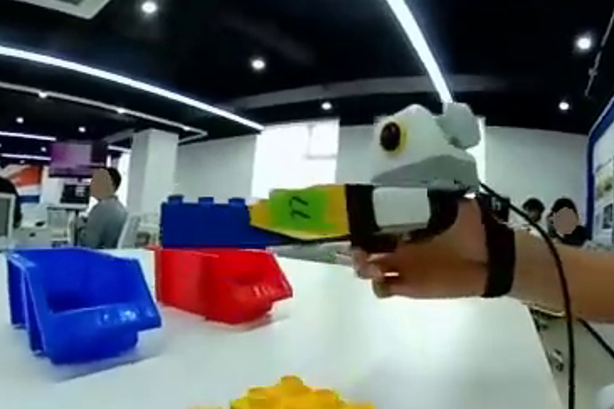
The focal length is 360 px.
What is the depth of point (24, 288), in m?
0.21
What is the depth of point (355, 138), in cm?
513.5
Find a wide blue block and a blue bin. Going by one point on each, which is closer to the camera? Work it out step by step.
Wide blue block: pixel (194, 224), depth ≈ 16.0 cm
Blue bin: pixel (108, 308), depth ≈ 25.1 cm
Comparison: 16.0 < 25.1
Answer: wide blue block
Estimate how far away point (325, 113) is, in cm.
520.4
